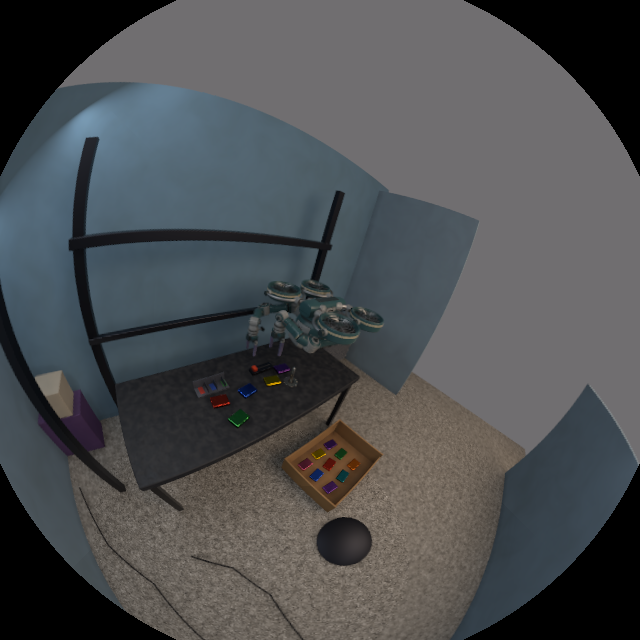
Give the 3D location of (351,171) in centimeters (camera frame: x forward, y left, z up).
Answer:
(185.9, -33.7, 159.0)

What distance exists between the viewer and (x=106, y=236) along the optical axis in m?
0.58

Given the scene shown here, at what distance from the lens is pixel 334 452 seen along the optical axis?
1.70 m

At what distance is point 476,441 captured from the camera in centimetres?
205.5

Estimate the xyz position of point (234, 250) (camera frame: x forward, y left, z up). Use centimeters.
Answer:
(148.8, 66.4, 53.9)

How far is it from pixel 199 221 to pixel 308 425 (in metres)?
2.02

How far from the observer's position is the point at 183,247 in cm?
117.5

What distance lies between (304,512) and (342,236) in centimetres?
273.1

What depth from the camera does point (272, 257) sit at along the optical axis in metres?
1.79

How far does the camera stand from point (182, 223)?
1.08m

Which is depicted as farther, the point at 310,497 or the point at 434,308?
the point at 434,308

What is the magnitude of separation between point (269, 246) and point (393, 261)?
60.28 inches

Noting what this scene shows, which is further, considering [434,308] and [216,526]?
[434,308]

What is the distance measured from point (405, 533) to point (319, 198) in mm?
3127

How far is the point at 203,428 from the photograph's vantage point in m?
0.90

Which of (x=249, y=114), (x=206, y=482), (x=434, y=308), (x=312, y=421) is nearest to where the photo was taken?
(x=249, y=114)

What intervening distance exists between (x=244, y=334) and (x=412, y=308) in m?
1.92

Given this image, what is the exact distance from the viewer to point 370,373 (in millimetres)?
2922

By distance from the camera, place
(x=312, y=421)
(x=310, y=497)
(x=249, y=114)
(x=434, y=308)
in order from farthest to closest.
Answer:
(x=434, y=308), (x=312, y=421), (x=310, y=497), (x=249, y=114)

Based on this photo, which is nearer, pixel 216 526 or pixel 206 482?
pixel 216 526

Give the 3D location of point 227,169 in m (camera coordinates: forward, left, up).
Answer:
(1.090, 0.632, 1.028)

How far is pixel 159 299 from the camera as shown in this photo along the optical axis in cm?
120.4

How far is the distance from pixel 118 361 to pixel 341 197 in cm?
228.9
